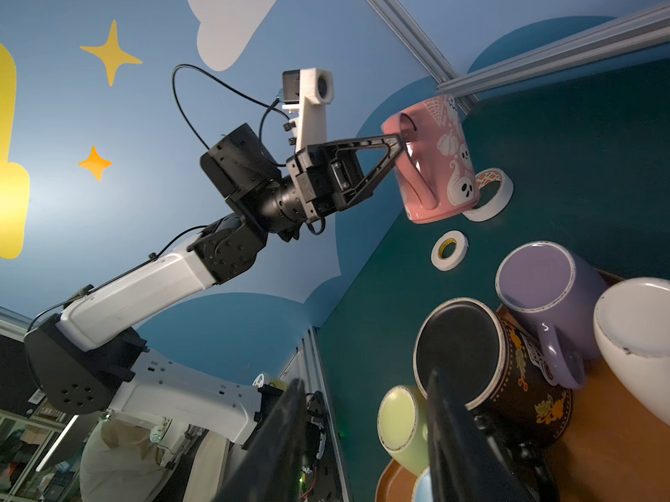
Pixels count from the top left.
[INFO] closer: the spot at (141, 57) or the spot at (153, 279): the spot at (153, 279)
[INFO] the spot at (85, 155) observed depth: 60.0 cm
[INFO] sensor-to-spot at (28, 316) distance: 68.6 cm
